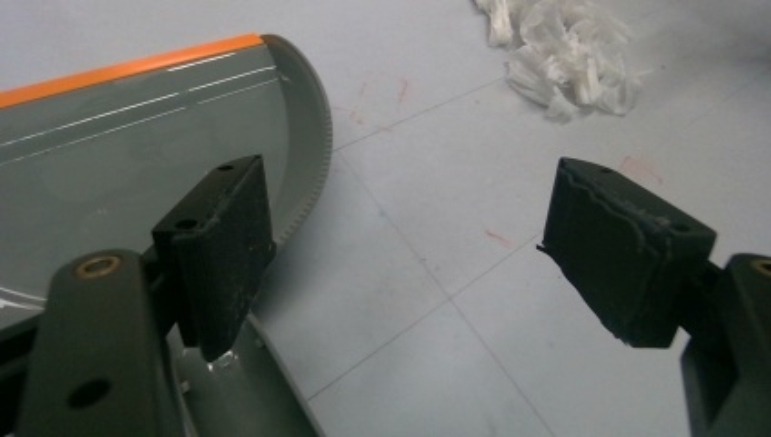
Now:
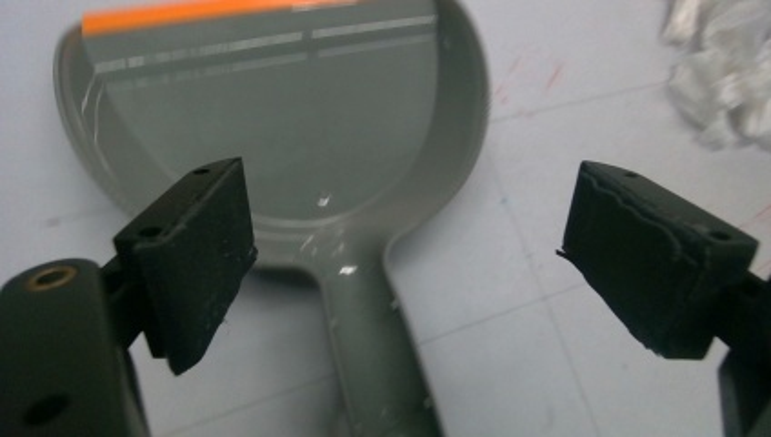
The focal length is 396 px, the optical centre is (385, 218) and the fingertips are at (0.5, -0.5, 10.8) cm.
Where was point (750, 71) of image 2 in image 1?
[563, 50]
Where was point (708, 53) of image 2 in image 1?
[529, 45]
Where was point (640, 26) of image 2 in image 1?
[468, 37]
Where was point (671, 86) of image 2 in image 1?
[510, 78]
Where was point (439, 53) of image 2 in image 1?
[283, 89]
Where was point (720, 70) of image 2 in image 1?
[542, 55]
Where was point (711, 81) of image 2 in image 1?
[537, 64]
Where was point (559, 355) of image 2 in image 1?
[481, 355]
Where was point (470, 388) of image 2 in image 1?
[393, 422]
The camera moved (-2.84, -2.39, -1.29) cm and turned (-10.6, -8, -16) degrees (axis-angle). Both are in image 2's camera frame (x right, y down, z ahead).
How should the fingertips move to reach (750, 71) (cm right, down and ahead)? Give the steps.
Match in image 1: (563, 50)
Lens distortion: small
Without the rotation = (563, 50) rotated by (10.6, 8, 16) degrees = (716, 13)
Parallax in y = 13 - 71 = -58 px
Pixels from centre = 13 - 218 = -205 px
Depth = (focal length * move down - pixels from centre * move ahead) / parallax = (396 * (-2.39) - (-205) * (-1.29)) / (-58) = (-946.44 - 264.45) / (-58) = -1210.89 / (-58) = 20.9 cm
Right of the camera = (x - centre x) * depth / focal length = (750 - 385) * 20.9 / 396 = 19.3 cm
Down from the camera = (y - centre y) * depth / focal length = (71 - 218) * 20.9 / 396 = -7.8 cm
Offset = (right, down, depth) - fingertips = (19.3, -7.8, 20.9) - (0.5, -0.5, 10.8) = (18.8, -7.3, 10.1) cm
Between the fingers? no
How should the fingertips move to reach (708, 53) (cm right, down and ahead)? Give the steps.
Match in image 1: (529, 45)
Lens distortion: small
Without the rotation = (529, 45) rotated by (10.6, 8, 16) degrees = (676, -2)
Parallax in y = -2 - 53 = -55 px
Pixels from centre = -2 - 218 = -220 px
Depth = (focal length * move down - pixels from centre * move ahead) / parallax = (396 * (-2.39) - (-220) * (-1.29)) / (-55) = (-946.44 - 283.8) / (-55) = -1230.24 / (-55) = 22.4 cm
Right of the camera = (x - centre x) * depth / focal length = (708 - 385) * 22.4 / 396 = 18.3 cm
Down from the camera = (y - centre y) * depth / focal length = (53 - 218) * 22.4 / 396 = -9.3 cm
Offset = (right, down, depth) - fingertips = (18.3, -9.3, 22.4) - (0.5, -0.5, 10.8) = (17.8, -8.8, 11.6) cm
Between the fingers? no
